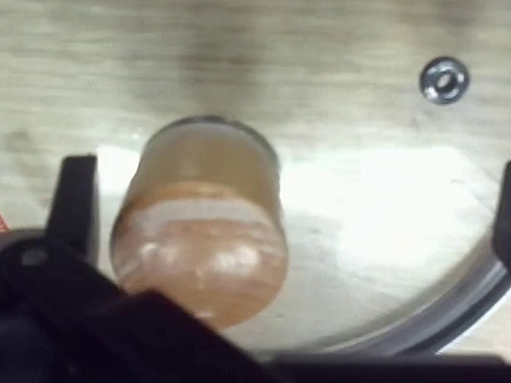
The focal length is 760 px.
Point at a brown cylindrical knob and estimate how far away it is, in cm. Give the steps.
Location: (196, 235)
Opposite edges: (128, 188), (287, 248)
Span in the image = √((287 − 128)² + (248 − 188)²) = 170 px
Real span ≈ 3.3 cm
Depth = focal length × real span ÷ span in the image = 760 × 3.3 ÷ 170 = 14.8 cm
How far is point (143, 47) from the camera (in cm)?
20.8
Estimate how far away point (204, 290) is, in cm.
14.3
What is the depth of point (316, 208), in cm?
22.2
